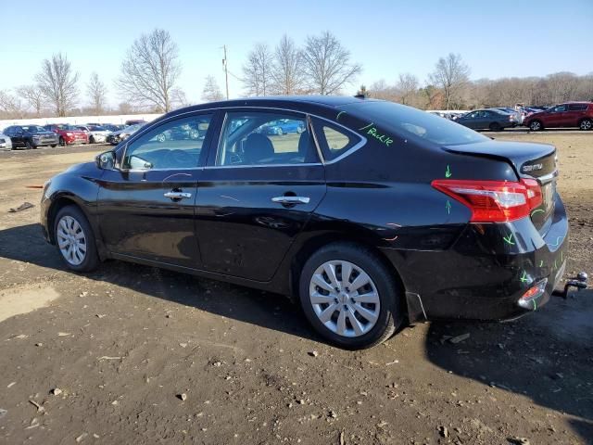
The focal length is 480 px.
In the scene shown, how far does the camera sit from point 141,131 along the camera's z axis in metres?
4.49

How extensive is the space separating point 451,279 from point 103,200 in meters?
3.30

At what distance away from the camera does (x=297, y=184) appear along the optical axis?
11.0 feet

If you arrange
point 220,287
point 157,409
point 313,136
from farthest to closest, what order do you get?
point 220,287 > point 313,136 > point 157,409

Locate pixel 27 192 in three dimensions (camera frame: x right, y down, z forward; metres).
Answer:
(-6.07, -0.68, 10.88)

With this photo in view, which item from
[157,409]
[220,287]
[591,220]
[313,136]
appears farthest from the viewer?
[591,220]

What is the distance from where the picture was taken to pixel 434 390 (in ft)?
9.34

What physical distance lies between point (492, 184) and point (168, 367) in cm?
233

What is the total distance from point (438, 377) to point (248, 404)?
117 cm

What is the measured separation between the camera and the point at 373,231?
3.04 m

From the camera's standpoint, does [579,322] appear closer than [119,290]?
Yes

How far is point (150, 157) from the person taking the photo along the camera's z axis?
4398 mm

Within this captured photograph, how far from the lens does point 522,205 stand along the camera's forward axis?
9.21 feet

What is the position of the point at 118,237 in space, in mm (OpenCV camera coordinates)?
(-1691, 145, 4578)

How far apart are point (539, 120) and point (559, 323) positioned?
95.8 ft

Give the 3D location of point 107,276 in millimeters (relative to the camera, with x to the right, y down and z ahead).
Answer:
(-1940, 555, 4945)

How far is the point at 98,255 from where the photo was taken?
4859 mm

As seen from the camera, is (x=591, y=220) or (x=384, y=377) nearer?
(x=384, y=377)

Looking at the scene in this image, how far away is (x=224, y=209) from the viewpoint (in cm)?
369

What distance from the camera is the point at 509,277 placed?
2791 mm

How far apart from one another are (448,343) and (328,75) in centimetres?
7047

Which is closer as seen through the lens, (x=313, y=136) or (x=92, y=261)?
(x=313, y=136)

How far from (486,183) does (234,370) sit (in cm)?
194
